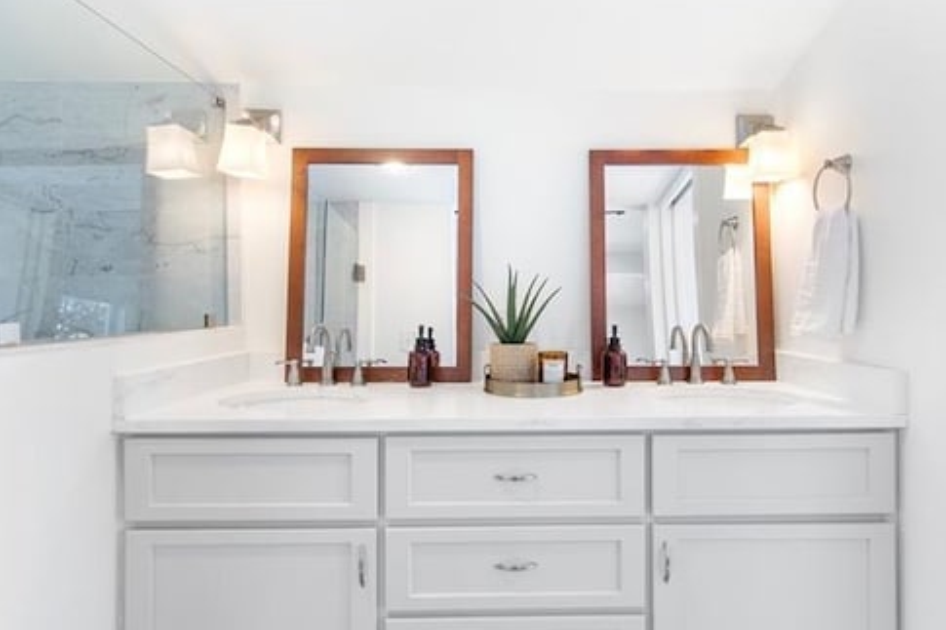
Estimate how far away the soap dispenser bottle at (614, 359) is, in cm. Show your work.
Endpoints: (615, 324), (614, 387)
Actual size ~ 20.6 cm
Size in the image = sqrt((615 - 614)**2 + (387 - 324)**2) = 63 px
Focal length ~ 660 px
Depth = focal length * actual size / size in the image = 660 * 20.6 / 63 = 215.8 cm
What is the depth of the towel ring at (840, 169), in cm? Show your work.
Endpoints: (843, 154), (844, 209)
Actual size ~ 15.2 cm
Size in the image = sqrt((844 - 843)**2 + (209 - 154)**2) = 55 px
Depth = focal length * actual size / size in the image = 660 * 15.2 / 55 = 182.4 cm
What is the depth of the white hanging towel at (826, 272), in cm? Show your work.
Endpoints: (838, 207), (828, 338)
Actual size ~ 35.0 cm
Size in the image = sqrt((838 - 828)**2 + (338 - 207)**2) = 131 px
Depth = focal length * actual size / size in the image = 660 * 35.0 / 131 = 176.3 cm
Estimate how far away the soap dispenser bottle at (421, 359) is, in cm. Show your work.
Endpoints: (420, 324), (420, 387)
Actual size ~ 20.2 cm
Size in the image = 387 - 324 = 63 px
Depth = focal length * actual size / size in the image = 660 * 20.2 / 63 = 211.6 cm
